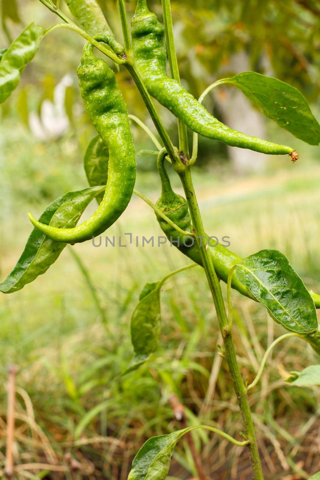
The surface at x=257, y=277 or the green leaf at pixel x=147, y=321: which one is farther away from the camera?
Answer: The green leaf at pixel x=147, y=321, I'd say.
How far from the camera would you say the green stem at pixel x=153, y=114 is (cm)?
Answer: 38 cm or so.
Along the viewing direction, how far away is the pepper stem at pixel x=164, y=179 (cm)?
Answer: 42 cm.
